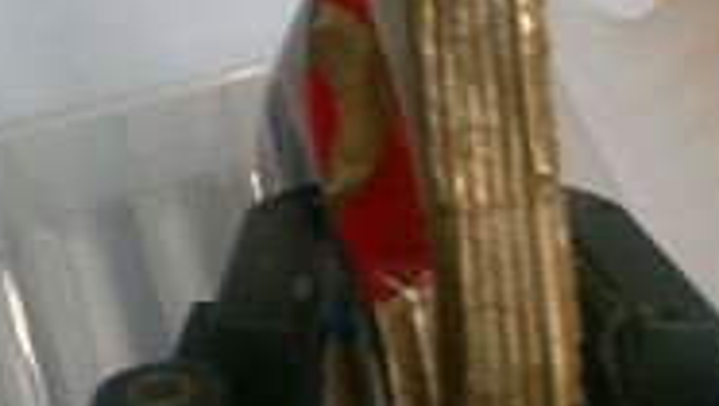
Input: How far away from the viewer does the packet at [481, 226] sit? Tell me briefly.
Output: About 5.5 centimeters.
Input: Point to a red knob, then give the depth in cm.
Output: No red knob in view, so I can't say.
